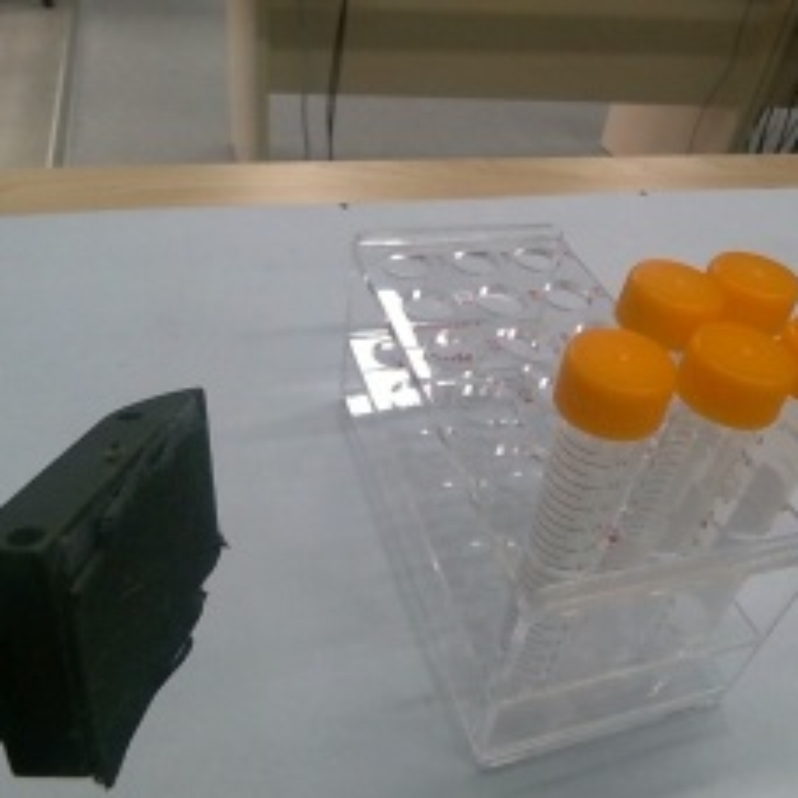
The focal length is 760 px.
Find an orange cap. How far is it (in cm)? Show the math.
Location: (617, 376)
Edge pixels: (563, 369), (667, 399)
Span in pixels = √((667 - 563)² + (399 - 369)²) = 108 px
Physical span ≈ 1.9 cm
Depth = focal length × physical span / span in pixels = 760 × 1.9 / 108 = 13.4 cm
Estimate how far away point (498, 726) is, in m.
0.208
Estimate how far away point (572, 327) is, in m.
0.238
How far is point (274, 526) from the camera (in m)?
0.254
